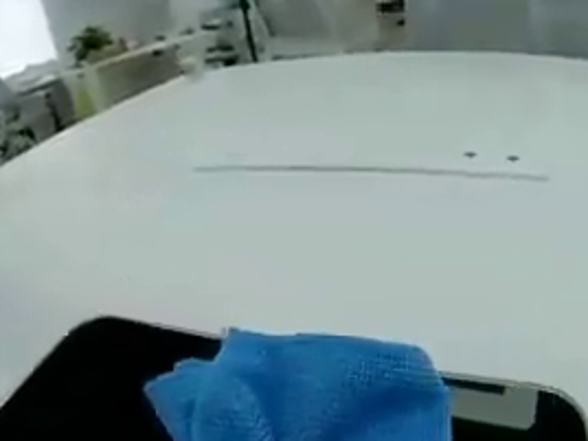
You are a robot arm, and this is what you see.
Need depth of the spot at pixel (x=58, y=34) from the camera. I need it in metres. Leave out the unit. 4.377
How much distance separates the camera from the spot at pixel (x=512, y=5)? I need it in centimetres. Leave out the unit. 77.3
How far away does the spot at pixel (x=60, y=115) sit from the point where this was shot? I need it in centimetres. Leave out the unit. 362.0
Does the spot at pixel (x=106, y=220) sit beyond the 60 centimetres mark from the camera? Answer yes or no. No
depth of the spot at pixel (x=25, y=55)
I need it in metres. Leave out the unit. 4.071
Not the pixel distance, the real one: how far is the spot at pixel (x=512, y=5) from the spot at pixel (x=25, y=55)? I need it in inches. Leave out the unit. 189.4
